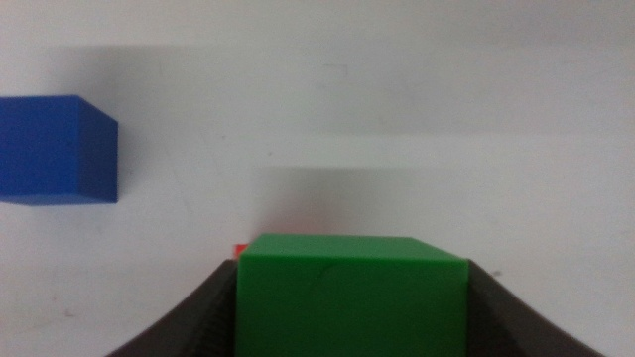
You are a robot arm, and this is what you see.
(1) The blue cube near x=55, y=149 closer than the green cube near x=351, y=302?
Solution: No.
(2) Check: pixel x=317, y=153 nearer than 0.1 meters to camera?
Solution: No.
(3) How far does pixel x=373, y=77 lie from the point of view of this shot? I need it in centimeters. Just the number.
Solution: 28.5
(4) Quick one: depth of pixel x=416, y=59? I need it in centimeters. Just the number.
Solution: 28.9
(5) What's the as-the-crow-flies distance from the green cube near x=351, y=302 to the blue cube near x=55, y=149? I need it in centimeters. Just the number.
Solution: 17.6
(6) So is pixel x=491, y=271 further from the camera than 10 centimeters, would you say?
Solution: Yes.
